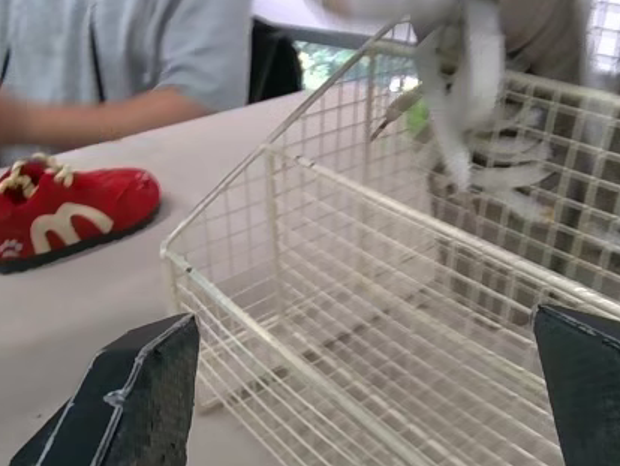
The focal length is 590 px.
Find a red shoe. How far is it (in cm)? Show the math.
Location: (47, 212)
Endpoints: (45, 157), (77, 251)
Span in the image = √((77 - 45)² + (251 - 157)²) = 99 px
Physical span ≈ 7.8 cm
Distance from the camera = focal length · physical span / span in the image = 590 · 7.8 / 99 = 46.5 cm
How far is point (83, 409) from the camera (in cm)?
6.9
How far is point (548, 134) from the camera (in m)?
0.25
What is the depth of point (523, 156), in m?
0.26
